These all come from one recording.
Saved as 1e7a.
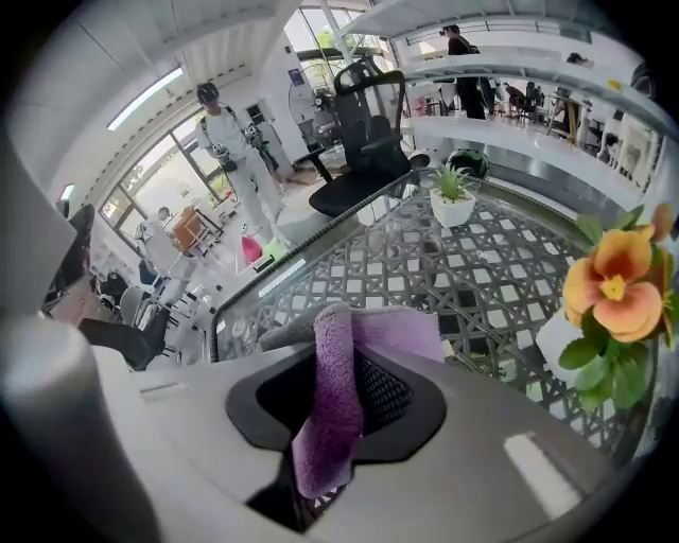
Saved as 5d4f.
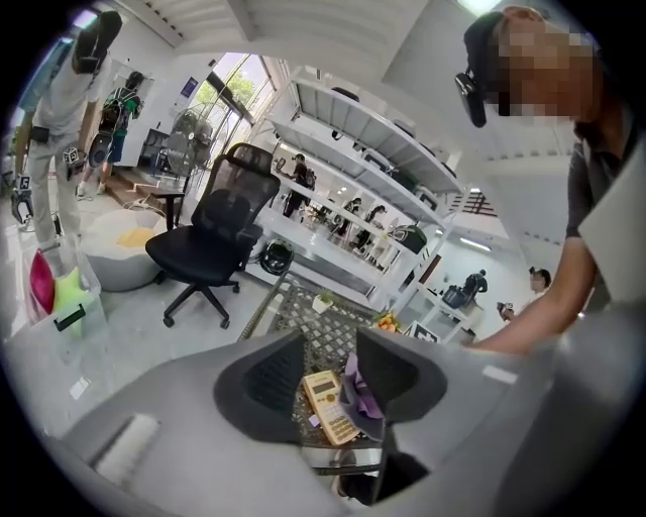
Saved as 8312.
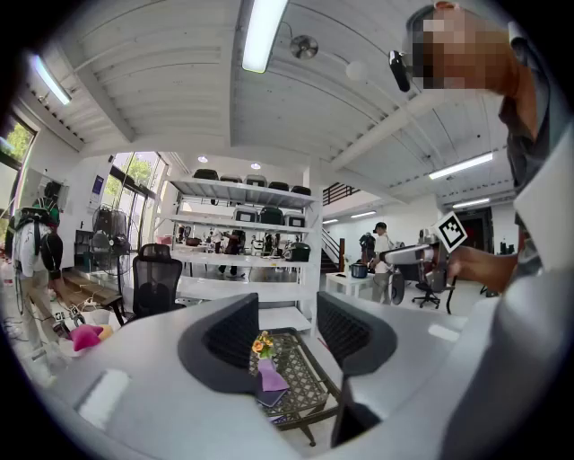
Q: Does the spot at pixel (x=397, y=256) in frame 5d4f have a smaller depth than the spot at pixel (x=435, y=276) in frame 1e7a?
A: No
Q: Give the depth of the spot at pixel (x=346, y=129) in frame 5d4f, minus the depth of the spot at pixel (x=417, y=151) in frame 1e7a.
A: 0.27 m
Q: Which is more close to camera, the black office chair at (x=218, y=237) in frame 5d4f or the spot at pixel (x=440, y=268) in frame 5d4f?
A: The black office chair at (x=218, y=237) in frame 5d4f
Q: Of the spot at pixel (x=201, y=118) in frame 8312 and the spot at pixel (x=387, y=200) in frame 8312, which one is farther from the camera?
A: The spot at pixel (x=387, y=200) in frame 8312
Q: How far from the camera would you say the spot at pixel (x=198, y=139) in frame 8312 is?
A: Around 1.74 m
